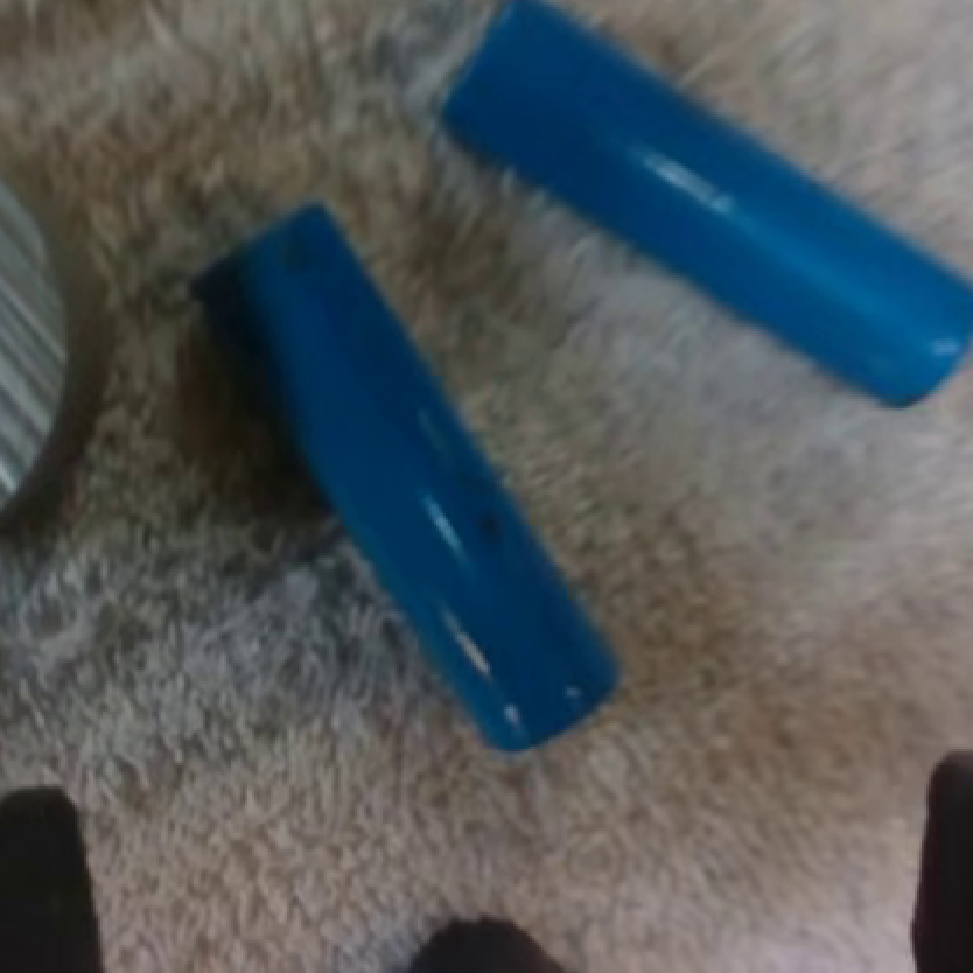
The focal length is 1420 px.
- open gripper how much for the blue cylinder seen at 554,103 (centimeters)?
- Around 1.7 centimeters across.
